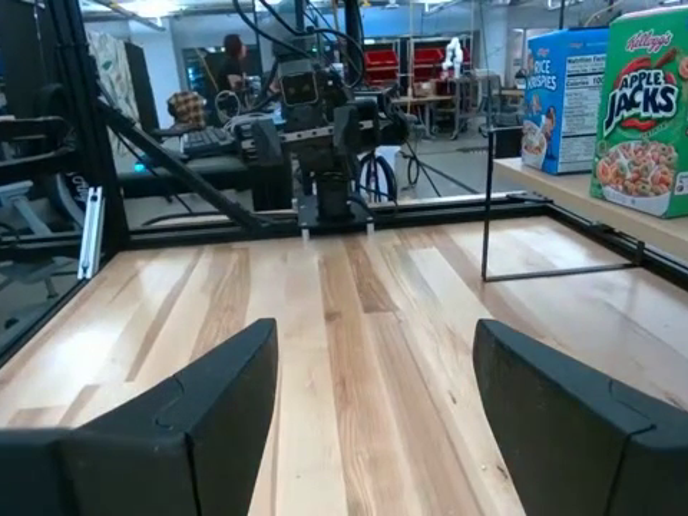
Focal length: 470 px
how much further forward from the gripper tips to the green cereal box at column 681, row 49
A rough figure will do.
about 19 cm
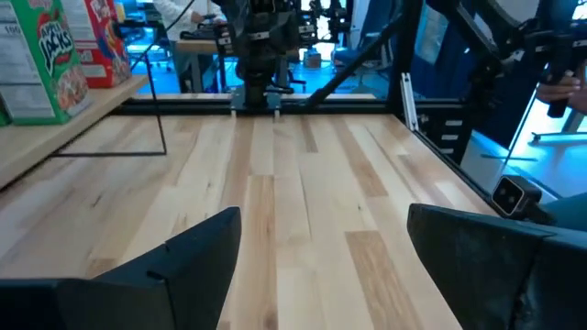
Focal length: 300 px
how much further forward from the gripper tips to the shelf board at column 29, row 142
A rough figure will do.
about 15 cm
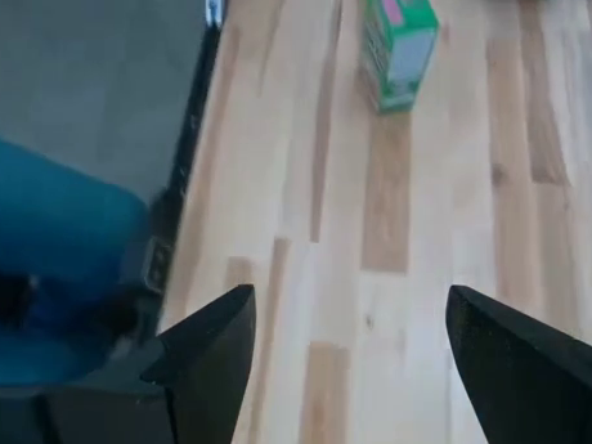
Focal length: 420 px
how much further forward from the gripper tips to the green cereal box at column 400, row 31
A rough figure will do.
about 30 cm
